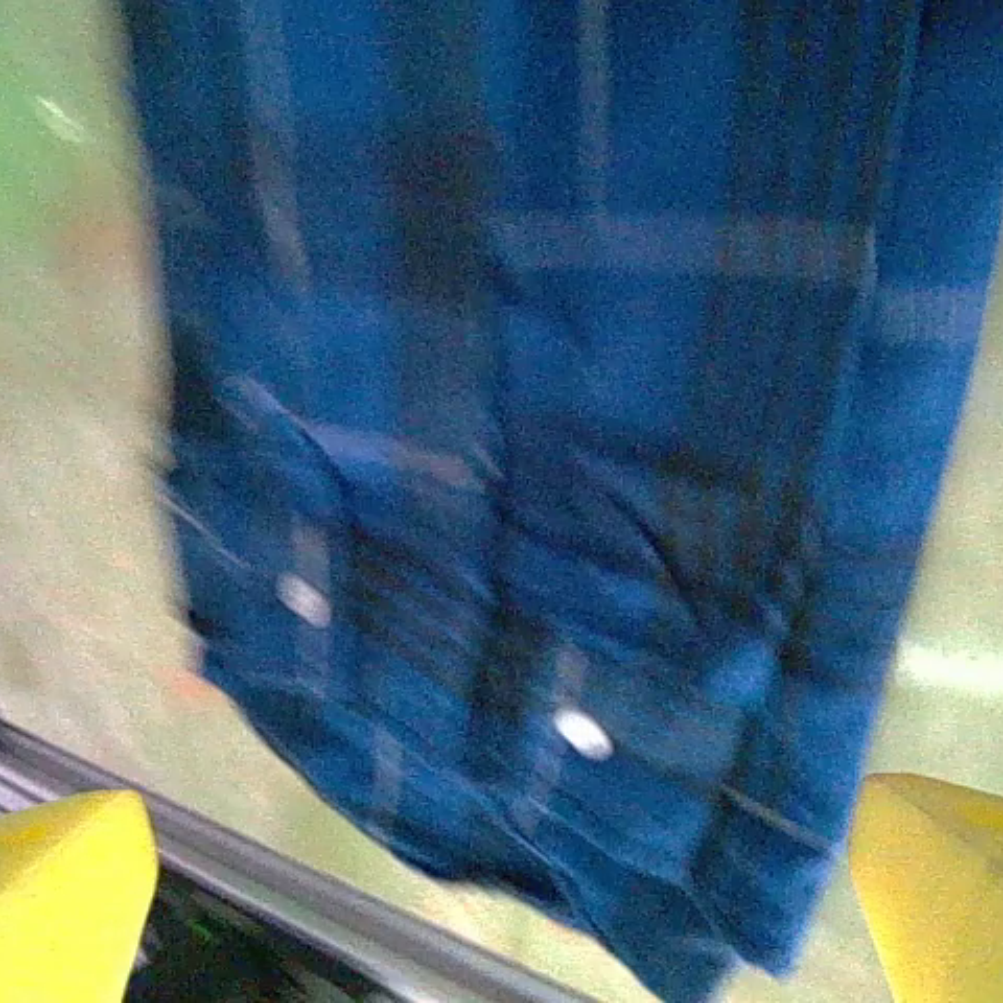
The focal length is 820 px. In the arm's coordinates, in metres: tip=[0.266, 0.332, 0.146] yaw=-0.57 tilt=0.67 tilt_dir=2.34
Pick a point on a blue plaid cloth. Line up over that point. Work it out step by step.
Blue plaid cloth: pixel (575, 304)
Spot straight below the gripper: (800, 553)
Offset right in the image ≈ -0.055 m
Offset up in the image ≈ 0.052 m
Image right, in the arm's axes = (cos(yaw), sin(yaw)) = (cos(-0.57), sin(-0.57)) = (0.842, -0.540)
Image up, in the arm's axes = (-sin(yaw), cos(yaw)) = (0.540, 0.842)
Move = offset right * image right + offset up * image up = -0.055 * (0.842, -0.540) + 0.052 * (0.540, 0.842) = (-0.018, 0.073) m
Target = tip + move = (0.266, 0.332) + (-0.018, 0.073) = (0.248, 0.405) m
Distance to move = sqrt((-0.018)^2 + 0.073^2) = 0.075 m
Already lined up (within 0.02 m)? 0.075 >= 0.02, so no
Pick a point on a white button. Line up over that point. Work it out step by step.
White button: pixel (590, 740)
Spot straight below the gripper: (800, 553)
Offset right in the image ≈ -0.052 m
Offset up in the image ≈ -0.065 m
Image right, in the arm's axes = (cos(yaw), sin(yaw)) = (cos(-0.57), sin(-0.57)) = (0.842, -0.540)
Image up, in the arm's axes = (-sin(yaw), cos(yaw)) = (0.540, 0.842)
Move = offset right * image right + offset up * image up = -0.052 * (0.842, -0.540) + (-0.065) * (0.540, 0.842) = (-0.079, -0.027) m
Target = tip + move = (0.266, 0.332) + (-0.079, -0.027) = (0.187, 0.305) m
Distance to move = sqrt((-0.079)^2 + (-0.027)^2) = 0.083 m
Already lined up (within 0.02 m)? 0.083 >= 0.02, so no
